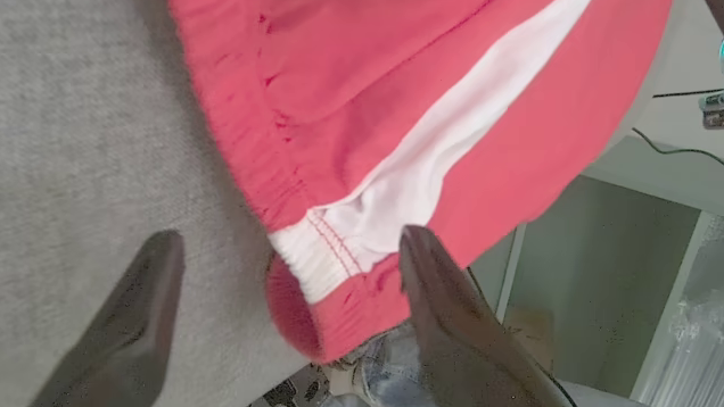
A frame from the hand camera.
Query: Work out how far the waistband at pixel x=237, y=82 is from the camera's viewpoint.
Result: The depth is 11.3 cm.
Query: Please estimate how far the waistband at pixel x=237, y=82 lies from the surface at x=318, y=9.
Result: 2.4 cm or so.
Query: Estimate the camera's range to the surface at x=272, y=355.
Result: I'd say 20.6 cm.
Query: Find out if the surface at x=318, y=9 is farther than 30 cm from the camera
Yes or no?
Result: no
